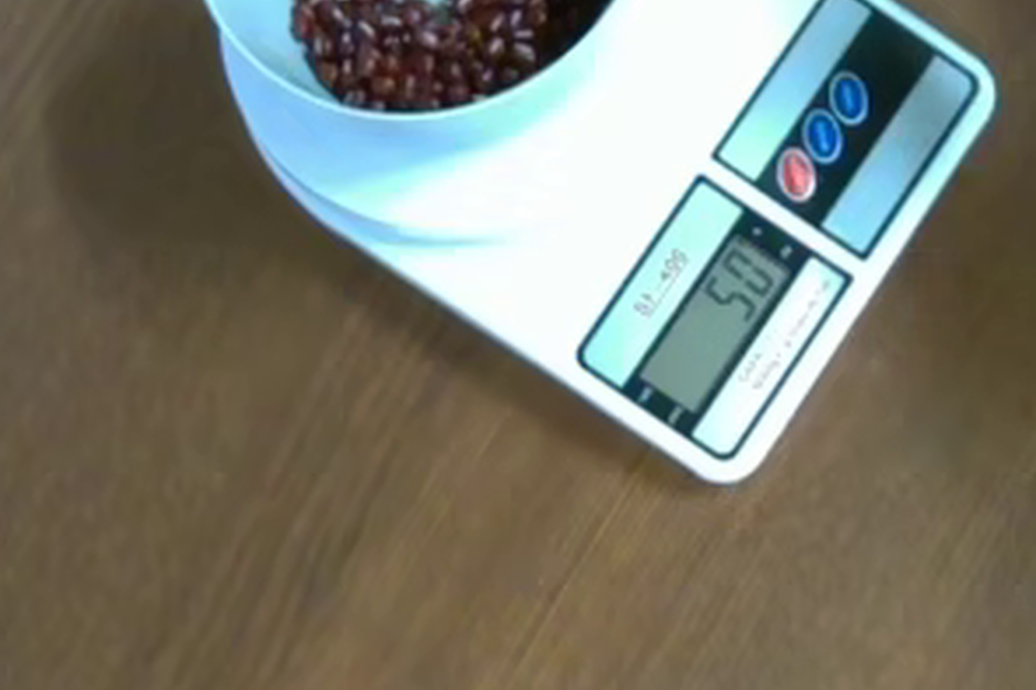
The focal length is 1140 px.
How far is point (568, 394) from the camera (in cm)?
35.4
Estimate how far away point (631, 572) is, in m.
0.345
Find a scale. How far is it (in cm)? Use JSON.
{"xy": [659, 236], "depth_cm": 33.8}
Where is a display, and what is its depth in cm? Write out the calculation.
Pixel: (736, 292)
Opposite edges: (667, 393), (765, 252)
Size in pixels = √((765 - 667)² + (393 - 252)²) = 172 px
True size ≈ 5.1 cm
Distance = focal length · true size / size in pixels = 1140 · 5.1 / 172 = 33.8 cm
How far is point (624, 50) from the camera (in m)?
0.330
